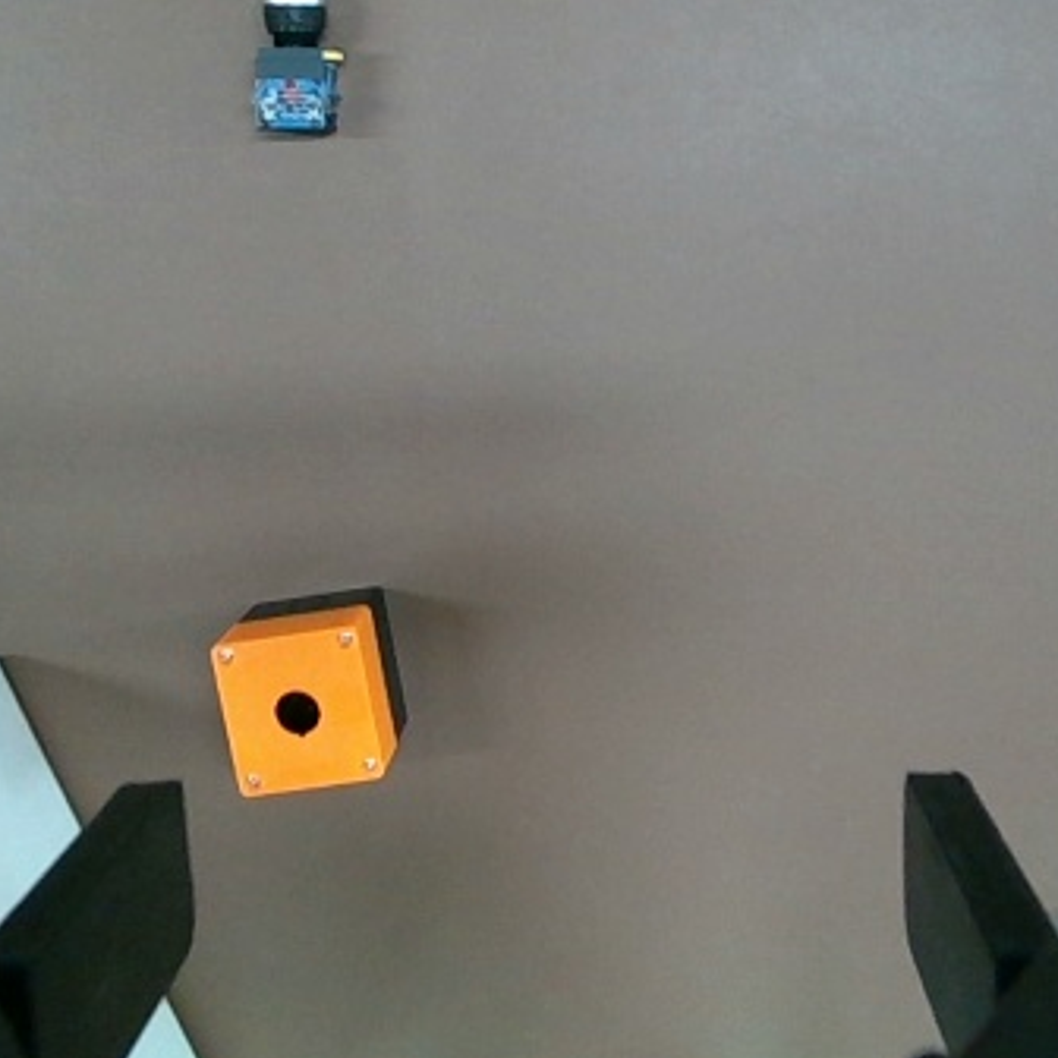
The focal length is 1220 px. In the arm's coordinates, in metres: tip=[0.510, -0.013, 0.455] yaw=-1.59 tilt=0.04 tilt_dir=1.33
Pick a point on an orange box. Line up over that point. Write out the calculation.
Orange box: pixel (310, 681)
Going straight down, the gripper lands at: (634, 374)
Offset right in the picture ≈ -0.154 m
Offset up in the picture ≈ -0.138 m
Picture right, in the arm's axes = (cos(yaw), sin(yaw)) = (cos(-1.59), sin(-1.59)) = (-0.019, -1.000)
Picture up, in the arm's axes = (-sin(yaw), cos(yaw)) = (1.000, -0.019)
Move = offset right · picture right + offset up · picture up = -0.154 · (-0.019, -1.000) + (-0.138) · (1.000, -0.019) = (-0.135, 0.157) m
Target = tip + move = (0.510, -0.013) + (-0.135, 0.157) = (0.375, 0.144) m
Distance to move = √((-0.135)² + 0.157²) = 0.207 m
Lined up to begin with (within 0.02 m)? 0.207 ≥ 0.02, so no
